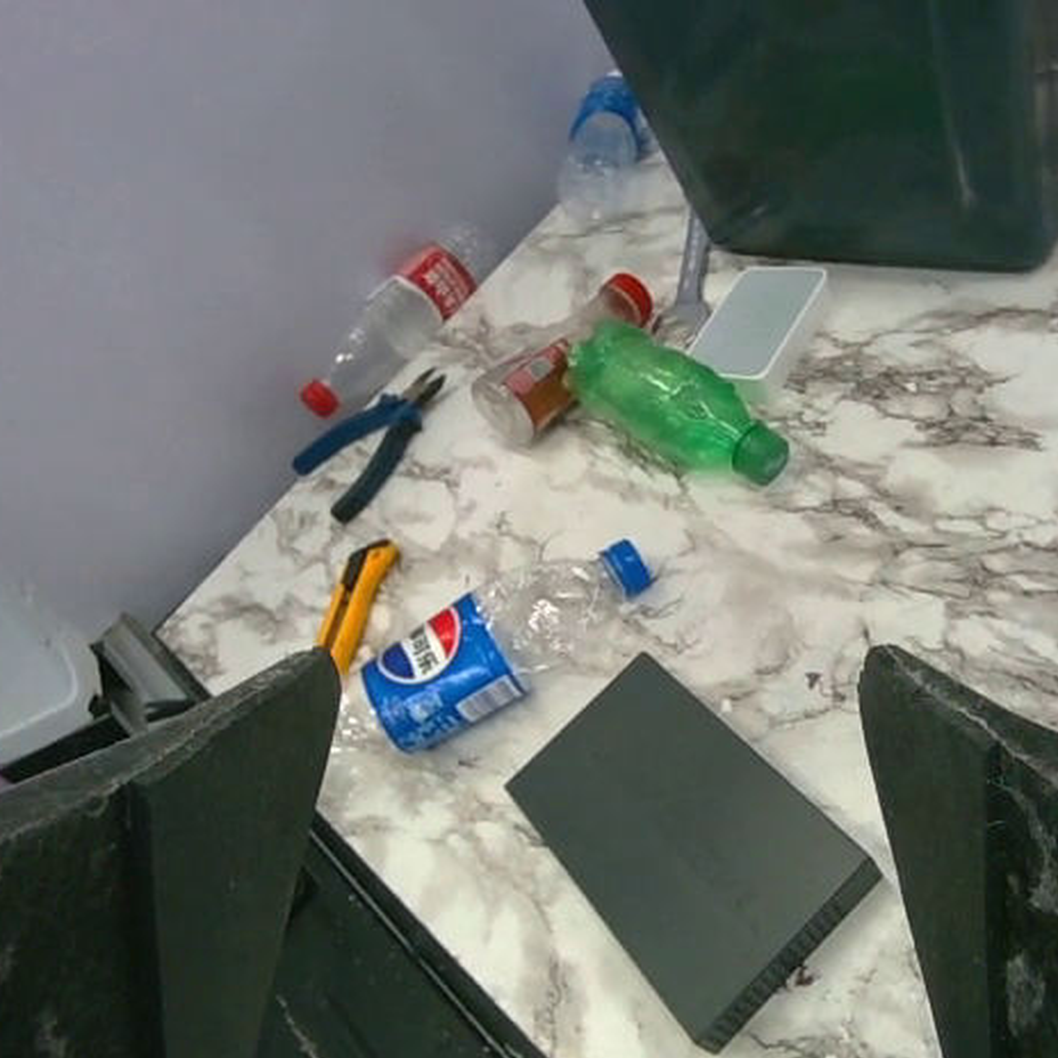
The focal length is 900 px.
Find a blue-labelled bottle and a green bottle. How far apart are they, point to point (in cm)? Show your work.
Blue-labelled bottle: at (464, 666), depth ≈ 48.6 cm
Green bottle: at (650, 388), depth ≈ 54.3 cm
Gap across the image ≈ 19.1 cm
Depth gap = 54.3 - 48.6 = 5.7 cm
Straight-line distance = √(gap across the image² + depth gap²) = √(19.1² + 5.7²) = 19.9 cm
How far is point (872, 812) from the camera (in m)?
0.387
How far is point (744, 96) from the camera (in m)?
0.533
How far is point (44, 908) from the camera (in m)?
0.077
